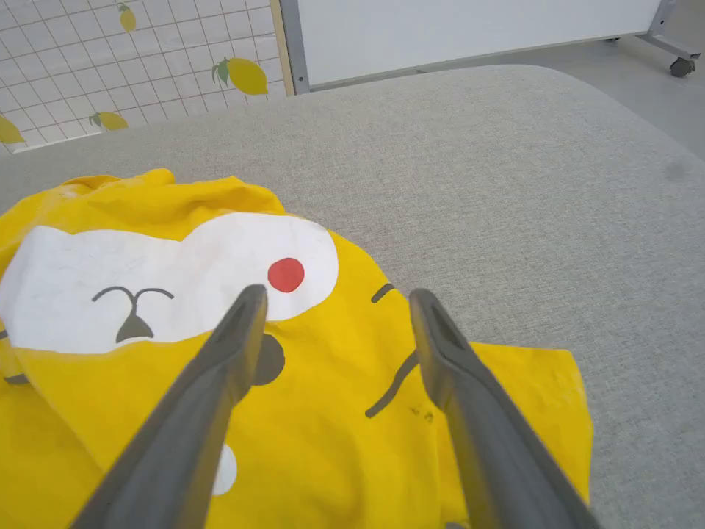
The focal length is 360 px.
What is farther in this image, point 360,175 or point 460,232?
point 360,175

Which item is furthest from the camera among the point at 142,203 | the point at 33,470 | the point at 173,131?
the point at 173,131

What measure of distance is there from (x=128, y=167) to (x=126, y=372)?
227 millimetres

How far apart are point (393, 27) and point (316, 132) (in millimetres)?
893

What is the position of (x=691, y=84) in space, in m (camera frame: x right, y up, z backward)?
(1.041, 0.552, -1.132)

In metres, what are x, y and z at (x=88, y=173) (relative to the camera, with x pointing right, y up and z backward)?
(-0.243, 0.084, -0.310)

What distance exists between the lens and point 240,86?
844 millimetres

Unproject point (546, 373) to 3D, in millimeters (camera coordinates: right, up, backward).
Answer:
(91, -51, -176)

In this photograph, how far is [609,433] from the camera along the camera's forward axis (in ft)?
0.609

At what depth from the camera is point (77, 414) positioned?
147 millimetres

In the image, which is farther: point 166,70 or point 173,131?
point 166,70

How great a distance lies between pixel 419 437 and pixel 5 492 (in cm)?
18.8

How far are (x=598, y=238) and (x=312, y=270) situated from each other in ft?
0.660

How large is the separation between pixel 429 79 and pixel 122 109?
0.753 meters

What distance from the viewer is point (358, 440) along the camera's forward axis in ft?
0.491

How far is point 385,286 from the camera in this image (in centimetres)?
19.9

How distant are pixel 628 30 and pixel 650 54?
13.0 centimetres

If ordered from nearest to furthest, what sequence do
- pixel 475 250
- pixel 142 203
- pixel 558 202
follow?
pixel 142 203 < pixel 475 250 < pixel 558 202

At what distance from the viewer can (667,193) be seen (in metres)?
0.291

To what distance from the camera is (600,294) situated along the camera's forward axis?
22.9cm

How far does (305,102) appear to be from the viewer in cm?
39.2

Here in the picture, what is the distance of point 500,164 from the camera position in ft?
1.005
